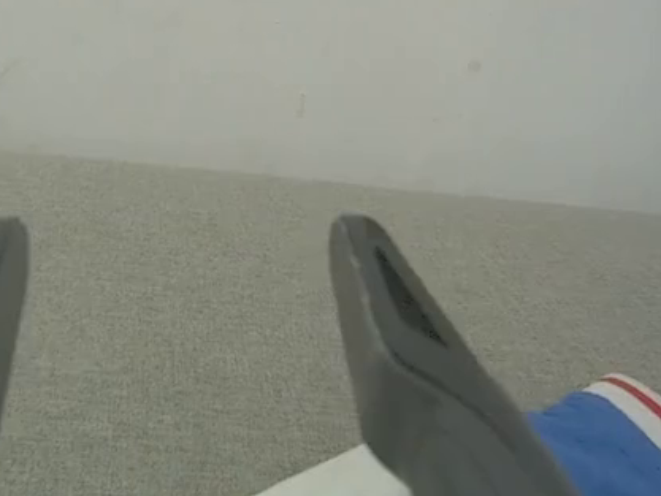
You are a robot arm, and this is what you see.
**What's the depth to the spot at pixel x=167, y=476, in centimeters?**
25.2 centimeters

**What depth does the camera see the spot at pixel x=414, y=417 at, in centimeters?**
8.3 centimeters

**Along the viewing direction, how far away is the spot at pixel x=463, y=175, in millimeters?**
671 millimeters

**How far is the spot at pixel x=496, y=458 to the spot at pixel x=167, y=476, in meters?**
0.196 meters

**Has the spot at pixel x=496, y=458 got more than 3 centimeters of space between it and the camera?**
yes

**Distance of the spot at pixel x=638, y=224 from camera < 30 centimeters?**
no

